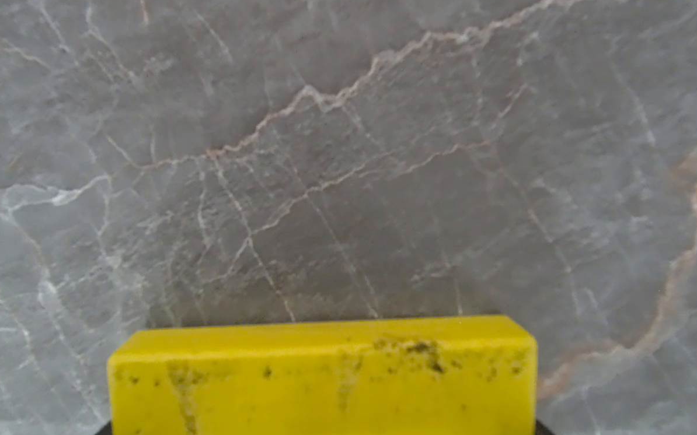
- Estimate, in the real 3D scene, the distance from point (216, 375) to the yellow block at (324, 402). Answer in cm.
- 2.1cm
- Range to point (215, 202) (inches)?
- 3.6in
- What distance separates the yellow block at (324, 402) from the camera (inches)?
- 2.9in
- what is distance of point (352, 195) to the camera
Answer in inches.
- 3.7in
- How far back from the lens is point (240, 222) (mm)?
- 92mm
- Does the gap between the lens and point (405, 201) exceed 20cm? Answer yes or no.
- No
